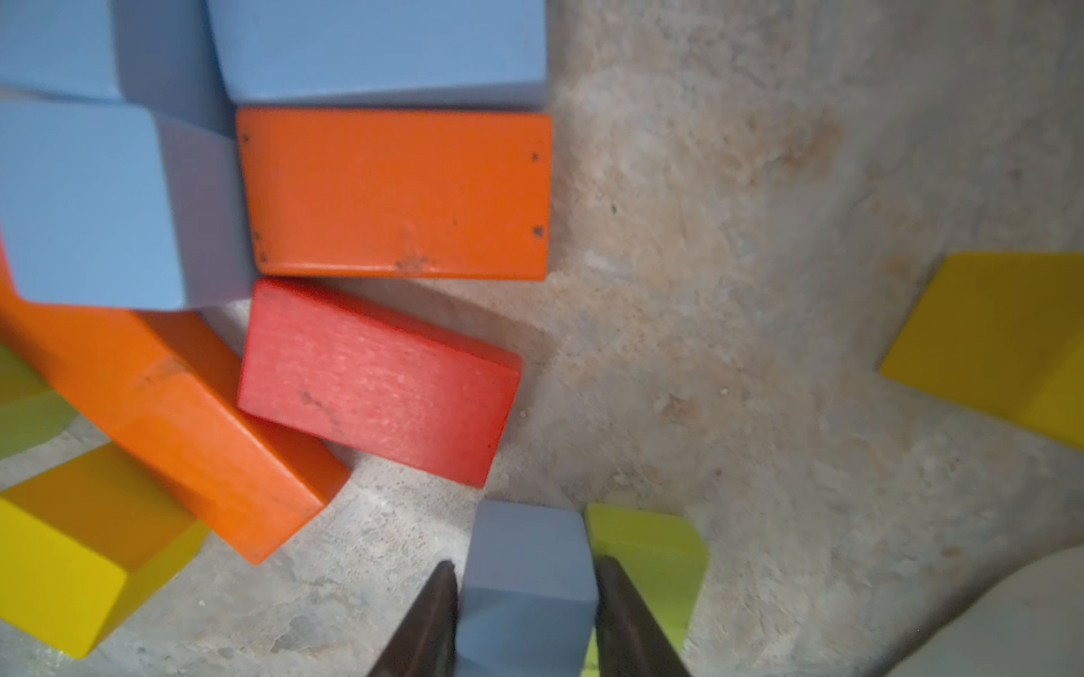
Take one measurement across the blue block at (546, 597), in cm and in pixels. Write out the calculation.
Actual size: about 2.9 cm
Opposite edges: (462, 587), (597, 603)
Size in the image = sqrt((597 - 462)^2 + (603 - 587)^2) = 136 px
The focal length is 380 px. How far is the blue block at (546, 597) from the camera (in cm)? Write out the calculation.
Depth = focal length * actual size / size in the image = 380 * 2.9 / 136 = 8.1 cm
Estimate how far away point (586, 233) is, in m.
0.092
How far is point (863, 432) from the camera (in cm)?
10.3
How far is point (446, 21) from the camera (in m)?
0.069
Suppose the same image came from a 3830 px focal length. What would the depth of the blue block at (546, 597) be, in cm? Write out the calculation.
Depth = focal length * actual size / size in the image = 3830 * 2.9 / 136 = 81.7 cm
